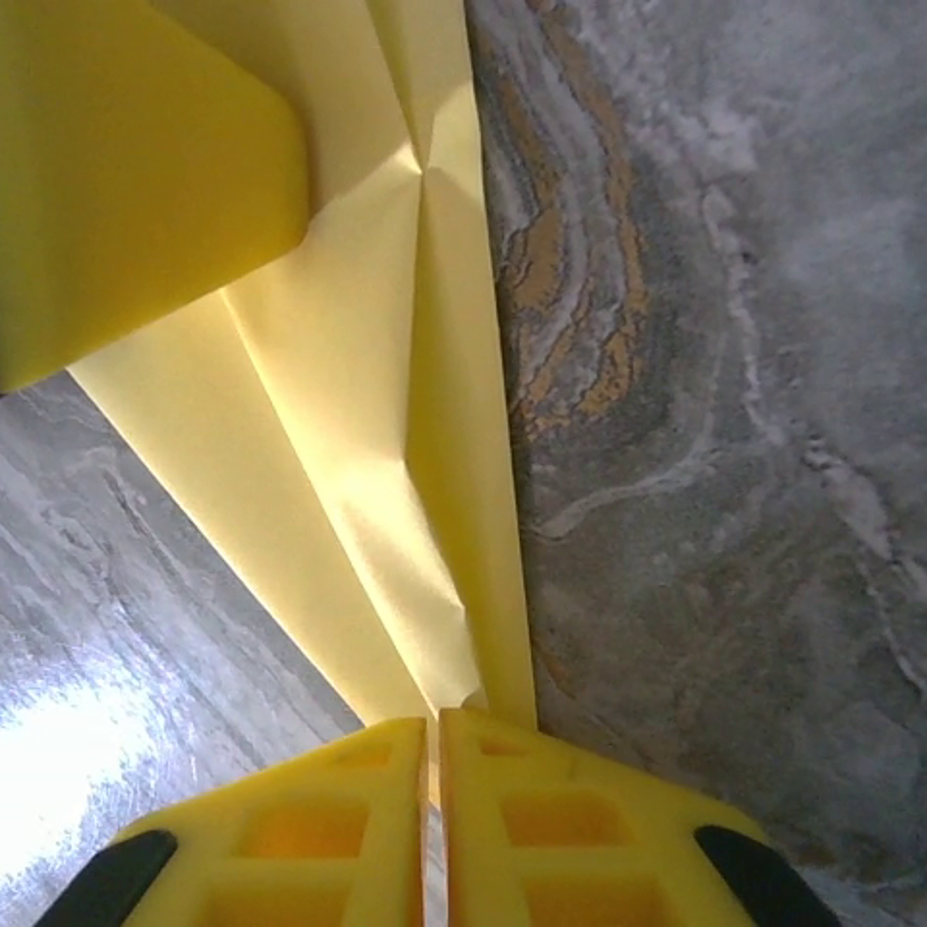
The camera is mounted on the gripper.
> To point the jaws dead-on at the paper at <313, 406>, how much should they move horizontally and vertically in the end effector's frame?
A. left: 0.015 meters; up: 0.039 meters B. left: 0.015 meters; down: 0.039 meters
A. left: 0.015 meters; up: 0.039 meters
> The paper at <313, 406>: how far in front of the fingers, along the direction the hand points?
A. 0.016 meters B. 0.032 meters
A. 0.016 meters
